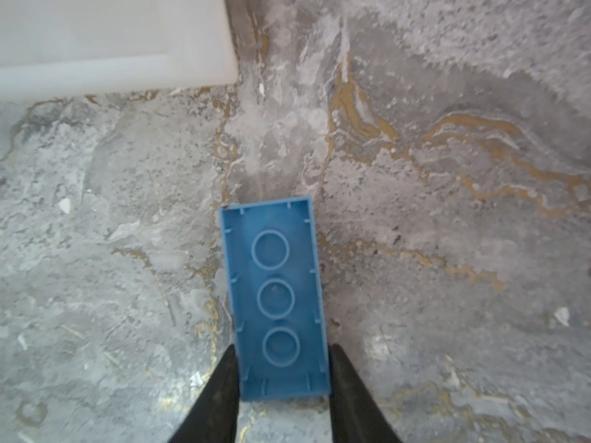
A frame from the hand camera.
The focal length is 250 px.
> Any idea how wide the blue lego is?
32 millimetres
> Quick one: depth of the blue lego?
86 millimetres
